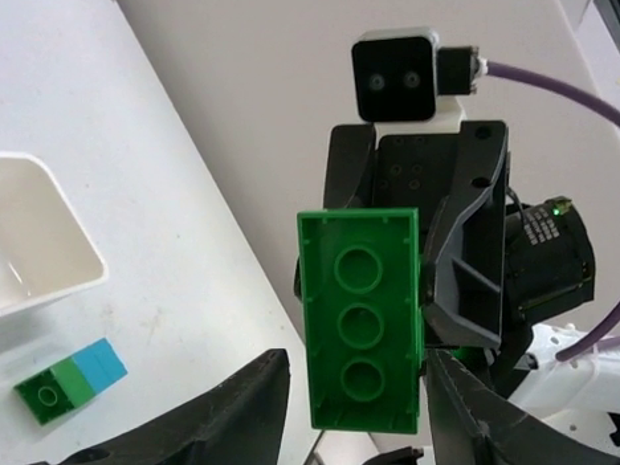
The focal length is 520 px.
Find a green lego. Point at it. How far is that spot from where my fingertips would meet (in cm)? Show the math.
Where the fingertips would meet: at (363, 359), depth ≈ 14.9 cm
Green lego: at (359, 255), depth ≈ 13.9 cm
Ahead = object depth - fingertip depth = 13.9 - 14.9 = -1.0 cm
Right of the fingertips ≈ -0.1 cm
Down from the fingertips ≈ -2.9 cm
Straight-line distance = sqrt(ahead^2 + right^2 + down^2) = sqrt((-1.0)^2 + (-0.1)^2 + (-2.9)^2) = 3.1 cm
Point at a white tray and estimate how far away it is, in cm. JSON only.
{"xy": [27, 255], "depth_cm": 36.3}
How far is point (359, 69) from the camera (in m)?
0.26
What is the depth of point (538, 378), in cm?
37.1
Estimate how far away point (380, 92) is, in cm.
26.3
